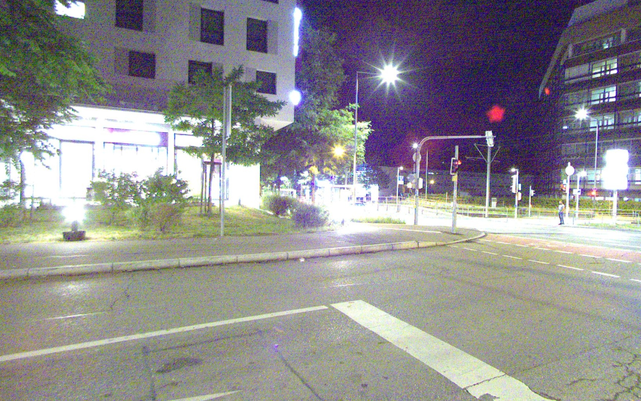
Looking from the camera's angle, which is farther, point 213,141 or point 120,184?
point 213,141

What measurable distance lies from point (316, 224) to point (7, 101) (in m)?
8.79

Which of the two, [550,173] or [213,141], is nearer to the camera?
[213,141]

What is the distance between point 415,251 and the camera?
363 inches

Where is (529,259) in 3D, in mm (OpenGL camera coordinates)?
(4882, -1331, -8440)

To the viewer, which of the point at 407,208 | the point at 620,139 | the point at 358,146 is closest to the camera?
the point at 358,146

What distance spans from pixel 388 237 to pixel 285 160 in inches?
1095

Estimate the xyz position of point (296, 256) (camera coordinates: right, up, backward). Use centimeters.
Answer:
(-51, -116, -809)

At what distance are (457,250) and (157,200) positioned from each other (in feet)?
28.2

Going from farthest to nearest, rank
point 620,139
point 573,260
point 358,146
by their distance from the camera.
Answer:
1. point 620,139
2. point 358,146
3. point 573,260

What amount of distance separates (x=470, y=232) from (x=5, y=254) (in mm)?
13358

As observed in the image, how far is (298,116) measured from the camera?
31.0m

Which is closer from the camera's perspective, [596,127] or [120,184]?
[120,184]

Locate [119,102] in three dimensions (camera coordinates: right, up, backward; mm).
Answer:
(-8638, 4080, -16244)

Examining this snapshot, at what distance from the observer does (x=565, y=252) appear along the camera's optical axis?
31.9 feet

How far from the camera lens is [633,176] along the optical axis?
54952mm

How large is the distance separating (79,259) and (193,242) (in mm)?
2284

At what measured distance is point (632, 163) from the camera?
48783 mm

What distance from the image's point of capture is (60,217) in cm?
1155

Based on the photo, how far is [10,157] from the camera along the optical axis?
29.5ft

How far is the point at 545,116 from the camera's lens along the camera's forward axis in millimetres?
75530

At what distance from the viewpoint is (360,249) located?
9065 mm

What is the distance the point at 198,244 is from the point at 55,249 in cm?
253
